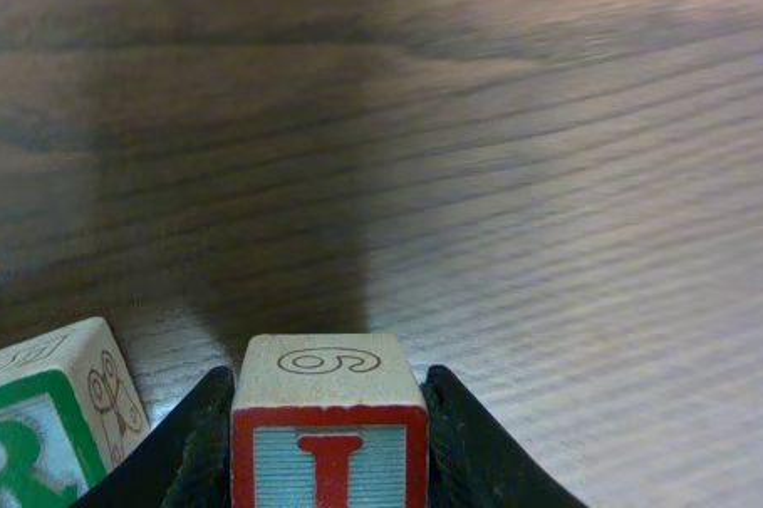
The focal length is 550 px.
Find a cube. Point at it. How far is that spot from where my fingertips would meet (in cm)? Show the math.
Where the fingertips would meet: pixel (315, 399), depth ≈ 9.5 cm
Cube: pixel (329, 414), depth ≈ 7.6 cm
Forward = object depth − fingertip depth = 7.6 − 9.5 = -1.9 cm
Right of the fingertips ≈ 0.2 cm
Down from the fingertips ≈ -0.5 cm
Straight-line distance = √(forward² + right² + down²) = √((-1.9)² + 0.2² + (-0.5)²) = 2.0 cm
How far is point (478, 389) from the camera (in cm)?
13.0
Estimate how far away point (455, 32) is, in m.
0.123
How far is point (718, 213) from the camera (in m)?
0.137
